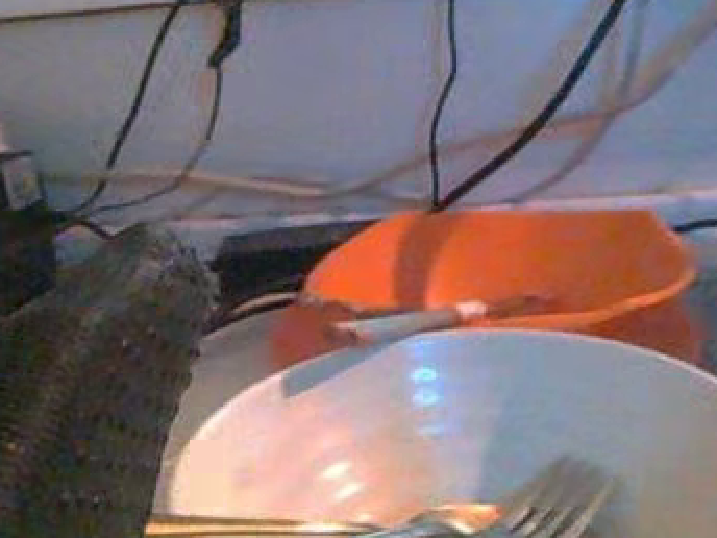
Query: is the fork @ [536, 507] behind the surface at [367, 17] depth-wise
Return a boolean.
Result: False
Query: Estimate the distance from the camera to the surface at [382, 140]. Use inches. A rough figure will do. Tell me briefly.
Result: Looks like 23 inches.
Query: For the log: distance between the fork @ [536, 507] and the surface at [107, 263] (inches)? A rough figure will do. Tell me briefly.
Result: About 8 inches.
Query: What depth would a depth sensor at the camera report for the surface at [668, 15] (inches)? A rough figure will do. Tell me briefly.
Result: Roughly 21 inches from the viewpoint.
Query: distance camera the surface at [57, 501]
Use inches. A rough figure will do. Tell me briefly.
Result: That's 3 inches.
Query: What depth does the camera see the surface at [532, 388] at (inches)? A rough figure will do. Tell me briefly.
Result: I'd estimate 11 inches.
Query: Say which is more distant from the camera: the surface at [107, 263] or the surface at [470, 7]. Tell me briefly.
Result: The more distant is the surface at [470, 7].
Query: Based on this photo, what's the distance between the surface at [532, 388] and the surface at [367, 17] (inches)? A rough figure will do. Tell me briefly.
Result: Just about 14 inches.
